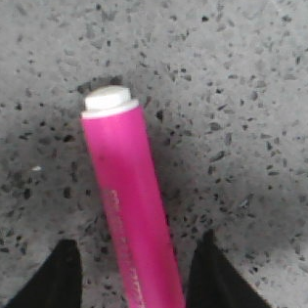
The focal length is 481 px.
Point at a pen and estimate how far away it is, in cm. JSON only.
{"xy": [124, 207], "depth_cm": 12.3}
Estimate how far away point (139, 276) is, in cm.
12.6
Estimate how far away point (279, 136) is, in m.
0.14
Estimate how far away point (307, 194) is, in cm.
14.6
